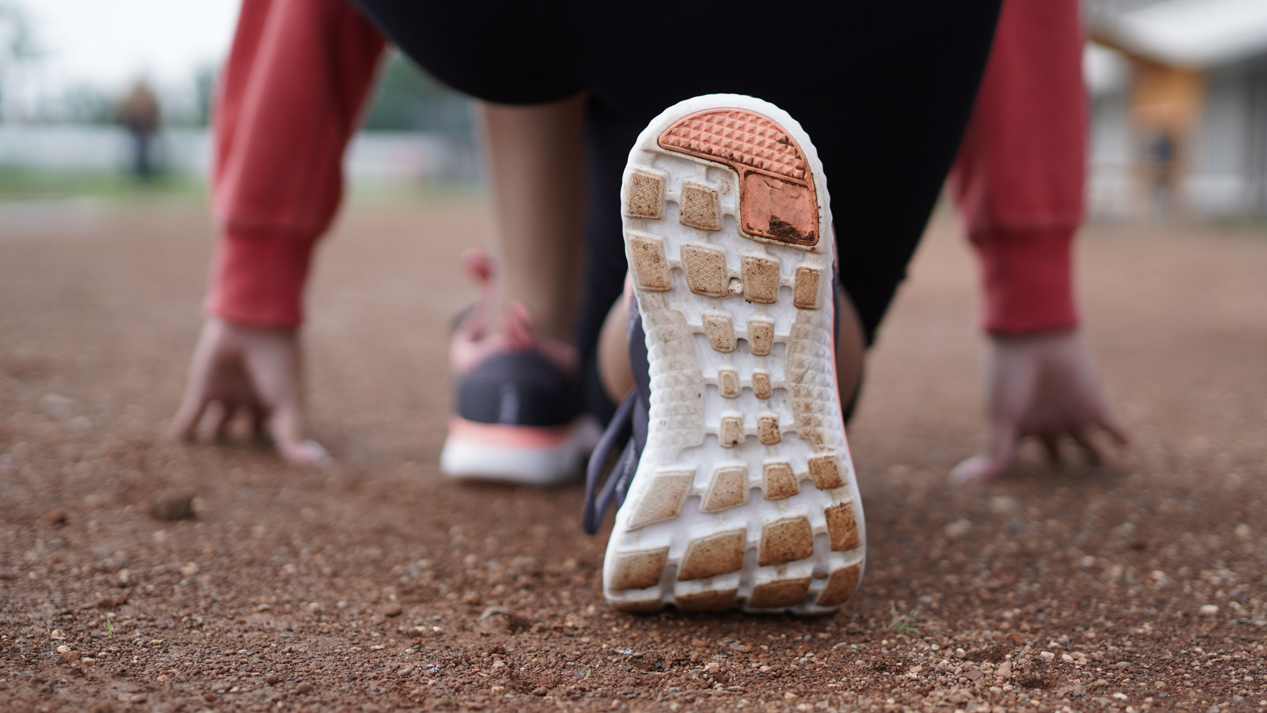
**Question:** How far away from the viewer does the spot at (285,249) sit?
Options: 190mm | 969mm | 562mm | 327mm
**Answer:** 969mm

**Question:** What distance is there between the shoe outsole at (736,372) and the spot at (501,14)?
Options: 138mm | 212mm
**Answer:** 212mm

**Question:** How far does the spot at (306,197) sit from the spot at (698,299)?
Options: 385mm | 545mm
**Answer:** 385mm

**Question:** Which has more distance from the camera: the spot at (501,14) or the spot at (306,197)?
Options: the spot at (501,14) | the spot at (306,197)
**Answer:** the spot at (306,197)

**Question:** Let me know whether the spot at (698,299) is farther from the camera than 2000mm.
Options: No | Yes
**Answer:** No

**Question:** How much distance separates the camera from the shoe outsole at (736,372)?
Options: 686mm | 1220mm | 2168mm
**Answer:** 686mm

